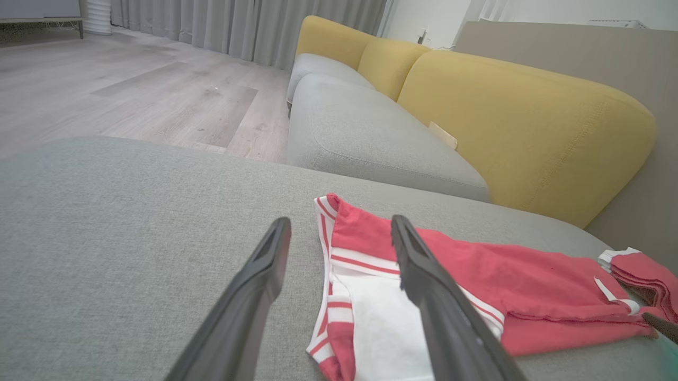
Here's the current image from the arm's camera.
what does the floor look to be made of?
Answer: Wood or wood-look planks
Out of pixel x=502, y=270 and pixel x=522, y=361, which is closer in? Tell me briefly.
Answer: The nearer to the camera, of pixel x=502, y=270 and pixel x=522, y=361, is pixel x=522, y=361.
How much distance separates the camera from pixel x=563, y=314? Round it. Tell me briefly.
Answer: The distance between the lens and pixel x=563, y=314 is 25 cm.
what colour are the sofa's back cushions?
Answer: The back cushions are mustard yellow.
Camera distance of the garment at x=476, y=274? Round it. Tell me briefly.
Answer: Looking through the camera, the garment at x=476, y=274 is about 24 cm away.
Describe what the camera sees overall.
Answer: A gripper's two fingers point over a large sofa in a room, with a piece of striped-trim clothing lying on the seat just ahead. Behind it are more seat sections and rounded backrests. Curtains hang along the far side of the room.
